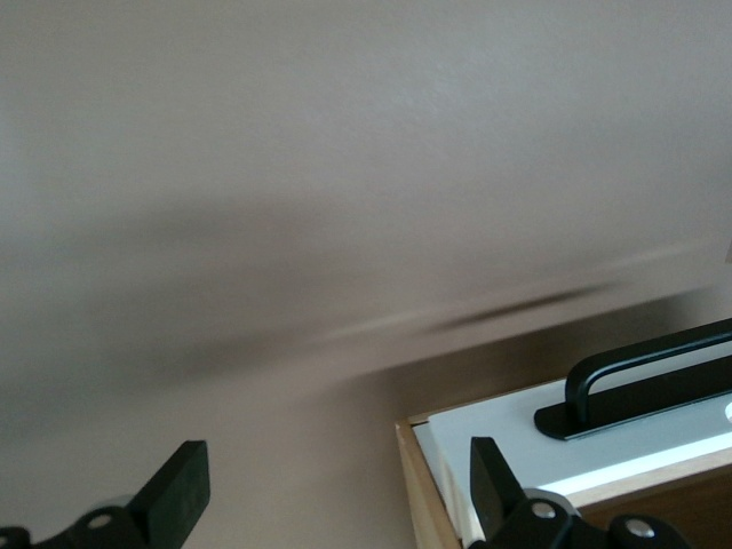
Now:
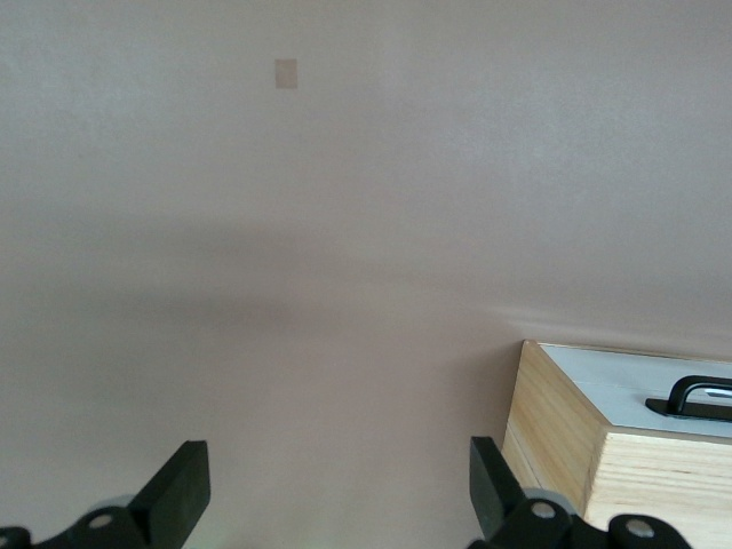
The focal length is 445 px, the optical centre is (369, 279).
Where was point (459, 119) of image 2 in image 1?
[187, 177]
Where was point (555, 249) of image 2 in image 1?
[391, 303]
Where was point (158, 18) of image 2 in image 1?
out of view
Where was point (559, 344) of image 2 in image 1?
[441, 413]
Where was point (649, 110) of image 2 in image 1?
[449, 85]
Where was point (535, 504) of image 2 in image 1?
on the gripper
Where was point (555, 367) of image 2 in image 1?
[426, 480]
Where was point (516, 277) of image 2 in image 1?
[354, 353]
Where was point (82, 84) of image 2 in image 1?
out of view
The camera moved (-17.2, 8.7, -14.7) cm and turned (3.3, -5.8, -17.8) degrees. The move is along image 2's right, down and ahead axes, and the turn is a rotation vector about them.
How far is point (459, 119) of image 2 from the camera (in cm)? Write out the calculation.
Match in image 1: (187, 177)
Lens distortion: small
With the camera's turn undone = (187, 177) rotated by (-3.3, 5.8, 17.8) degrees = (273, 165)
Parallax in x = 273 − 459 = -186 px
Pixels from centre = 273 − 369 = -96 px
Depth = (focal length × move right − pixels from centre × move ahead) ÷ parallax = (445 × (-17.2) − (-96) × (-14.7)) ÷ (-186) = (-7654 − 1411.2) ÷ (-186) = -9065.2 ÷ (-186) = 48.7 cm
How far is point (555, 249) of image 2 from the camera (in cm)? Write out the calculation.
Match in image 1: (391, 303)
Lens distortion: small
With the camera's turn undone = (391, 303) rotated by (-3.3, 5.8, 17.8) degrees = (424, 341)
Parallax in x = 424 − 555 = -131 px
Pixels from centre = 424 − 369 = 55 px
Depth = (focal length × move right − pixels from centre × move ahead) ÷ parallax = (445 × (-17.2) − 55 × (-14.7)) ÷ (-131) = (-7654 − (-808.5)) ÷ (-131) = -6845.5 ÷ (-131) = 52.3 cm
